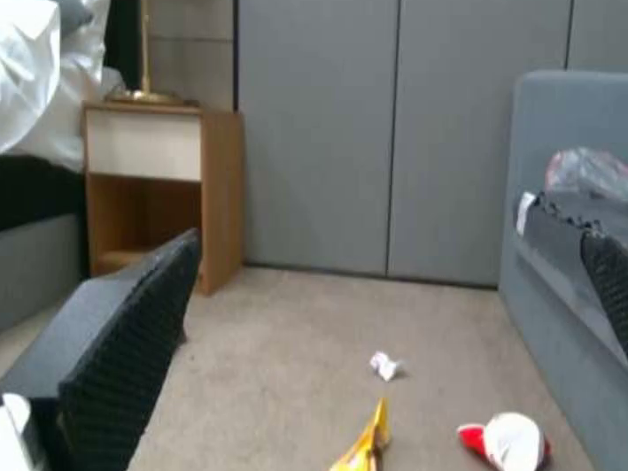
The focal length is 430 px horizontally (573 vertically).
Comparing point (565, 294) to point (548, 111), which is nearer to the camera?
point (565, 294)

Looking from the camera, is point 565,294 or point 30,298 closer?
point 565,294

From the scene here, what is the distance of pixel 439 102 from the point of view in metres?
1.487

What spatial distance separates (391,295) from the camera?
58.58 inches

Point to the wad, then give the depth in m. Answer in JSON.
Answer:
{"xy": [383, 364], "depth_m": 1.000}

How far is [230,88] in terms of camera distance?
1.607m

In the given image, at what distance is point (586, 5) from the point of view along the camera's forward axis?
1.326 meters

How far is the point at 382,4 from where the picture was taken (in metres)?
1.466

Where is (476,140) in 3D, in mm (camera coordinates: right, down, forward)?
(580, -255, 1484)

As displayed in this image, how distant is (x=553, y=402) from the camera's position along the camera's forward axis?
0.896 meters

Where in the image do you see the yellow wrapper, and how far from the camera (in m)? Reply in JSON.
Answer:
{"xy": [360, 455], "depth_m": 0.672}

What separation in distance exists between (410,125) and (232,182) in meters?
0.653

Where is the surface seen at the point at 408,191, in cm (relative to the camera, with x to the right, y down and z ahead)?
(35.2, -12.2, 157.1)

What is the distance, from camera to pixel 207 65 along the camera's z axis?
160.4 centimetres

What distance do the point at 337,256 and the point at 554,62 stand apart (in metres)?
0.925

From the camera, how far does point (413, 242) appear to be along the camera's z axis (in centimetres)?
160.5

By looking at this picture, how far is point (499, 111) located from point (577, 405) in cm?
90.8

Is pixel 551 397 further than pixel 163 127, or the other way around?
pixel 163 127

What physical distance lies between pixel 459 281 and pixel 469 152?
369 millimetres
